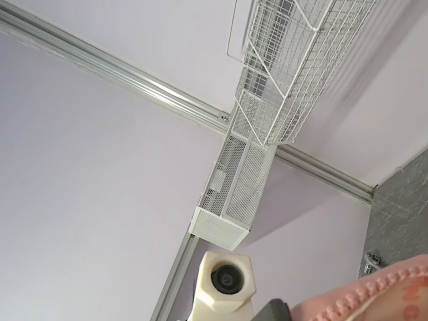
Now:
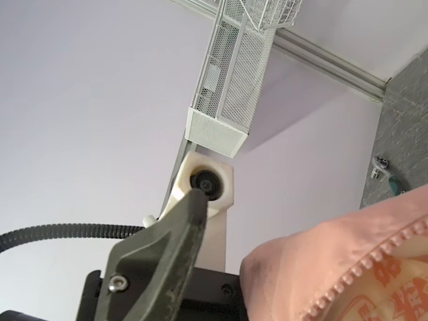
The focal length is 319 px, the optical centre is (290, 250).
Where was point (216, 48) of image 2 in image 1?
[223, 157]
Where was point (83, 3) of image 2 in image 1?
[110, 118]
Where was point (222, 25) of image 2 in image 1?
[230, 138]
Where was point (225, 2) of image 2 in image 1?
[234, 122]
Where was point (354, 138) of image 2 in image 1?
[346, 235]
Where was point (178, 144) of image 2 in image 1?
[182, 238]
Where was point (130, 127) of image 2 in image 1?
[138, 220]
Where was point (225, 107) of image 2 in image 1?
[230, 207]
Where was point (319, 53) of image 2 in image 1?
[314, 162]
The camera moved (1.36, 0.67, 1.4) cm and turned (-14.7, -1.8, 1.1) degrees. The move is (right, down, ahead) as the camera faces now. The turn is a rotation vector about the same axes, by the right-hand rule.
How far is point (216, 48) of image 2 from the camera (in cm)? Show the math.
Same point in image 1: (223, 157)
Lens distortion: small, but non-square pixels can throw off triangulation
Estimated depth: about 62.5 cm
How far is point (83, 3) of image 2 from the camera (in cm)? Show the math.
Same point in image 1: (110, 118)
Lens distortion: small, but non-square pixels can throw off triangulation
Estimated depth: about 59.2 cm
